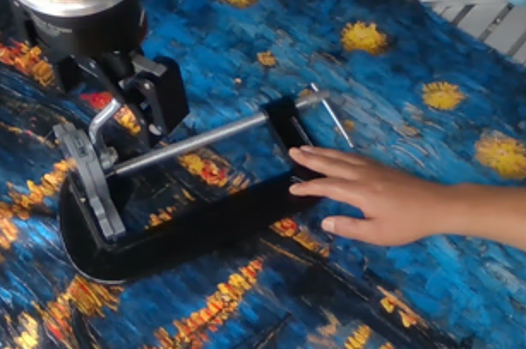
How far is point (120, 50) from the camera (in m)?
0.537
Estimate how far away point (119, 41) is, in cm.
52.9
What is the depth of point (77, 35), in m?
0.510
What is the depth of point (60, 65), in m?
0.627
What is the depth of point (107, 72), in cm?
56.0
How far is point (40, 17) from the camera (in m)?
0.509
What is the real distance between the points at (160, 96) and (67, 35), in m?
0.075
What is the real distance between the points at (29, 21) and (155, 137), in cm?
12.7
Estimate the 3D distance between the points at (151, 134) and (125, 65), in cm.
7.8
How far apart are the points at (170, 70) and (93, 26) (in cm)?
6.2
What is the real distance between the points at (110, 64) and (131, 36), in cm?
3.1
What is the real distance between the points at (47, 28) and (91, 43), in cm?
3.0
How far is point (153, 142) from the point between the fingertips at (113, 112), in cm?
5.0
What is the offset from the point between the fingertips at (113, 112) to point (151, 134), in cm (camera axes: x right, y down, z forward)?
3.5, 2.0, -3.5
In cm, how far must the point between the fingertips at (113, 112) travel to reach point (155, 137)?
5.5
